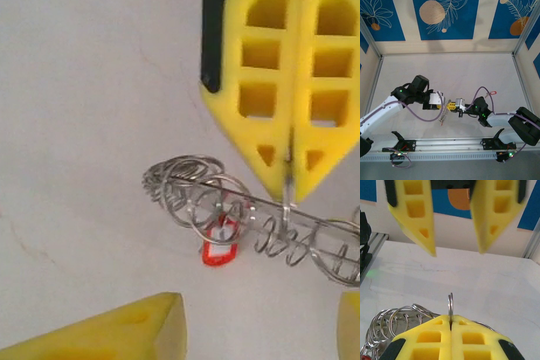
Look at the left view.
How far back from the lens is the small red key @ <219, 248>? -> 305 millimeters.
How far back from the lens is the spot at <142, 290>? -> 323 millimeters.
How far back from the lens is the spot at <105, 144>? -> 356 millimeters.
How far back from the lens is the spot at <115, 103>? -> 361 millimeters.
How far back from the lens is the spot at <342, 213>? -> 279 millimeters.
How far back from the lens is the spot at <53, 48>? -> 395 millimeters.
